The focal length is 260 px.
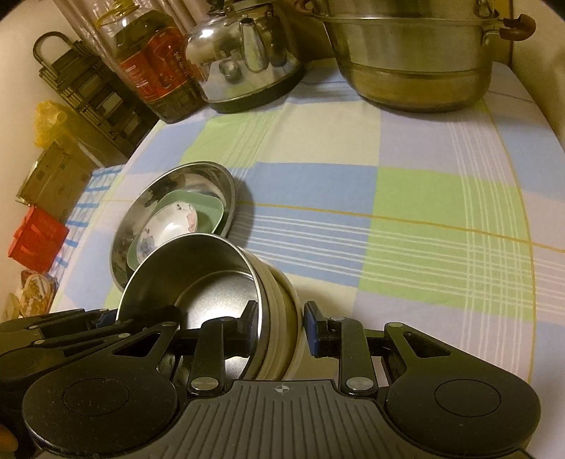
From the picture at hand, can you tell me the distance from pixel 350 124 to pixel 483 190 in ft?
0.669

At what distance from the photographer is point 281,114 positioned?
1.353 ft

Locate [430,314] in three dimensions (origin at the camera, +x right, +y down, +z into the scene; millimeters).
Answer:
(127, 58, 190)

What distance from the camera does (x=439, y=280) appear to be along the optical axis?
200 mm

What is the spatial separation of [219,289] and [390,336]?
122 millimetres

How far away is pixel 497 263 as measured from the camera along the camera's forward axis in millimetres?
182

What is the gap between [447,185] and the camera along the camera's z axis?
0.789 ft

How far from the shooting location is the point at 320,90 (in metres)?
0.414

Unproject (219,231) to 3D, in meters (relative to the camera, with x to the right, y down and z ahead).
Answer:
(-0.067, -0.016, 0.302)

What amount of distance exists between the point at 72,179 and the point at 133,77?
1.314 meters

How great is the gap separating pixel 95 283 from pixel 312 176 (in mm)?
393

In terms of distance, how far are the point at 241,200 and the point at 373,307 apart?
0.211 metres

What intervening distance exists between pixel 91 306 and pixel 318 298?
1.205 ft

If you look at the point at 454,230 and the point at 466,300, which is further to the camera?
the point at 454,230

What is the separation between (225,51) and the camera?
0.369m

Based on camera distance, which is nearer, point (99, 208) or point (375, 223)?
point (375, 223)

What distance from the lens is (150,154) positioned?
0.525m

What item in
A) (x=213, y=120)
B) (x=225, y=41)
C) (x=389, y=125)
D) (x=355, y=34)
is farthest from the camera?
(x=213, y=120)

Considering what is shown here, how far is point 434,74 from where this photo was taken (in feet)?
0.761

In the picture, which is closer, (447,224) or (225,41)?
(447,224)

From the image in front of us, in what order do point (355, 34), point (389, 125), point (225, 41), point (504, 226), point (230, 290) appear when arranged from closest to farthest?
point (230, 290)
point (504, 226)
point (355, 34)
point (389, 125)
point (225, 41)

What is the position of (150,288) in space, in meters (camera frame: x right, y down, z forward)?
(-0.085, 0.029, 0.161)

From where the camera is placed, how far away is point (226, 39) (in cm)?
35.2
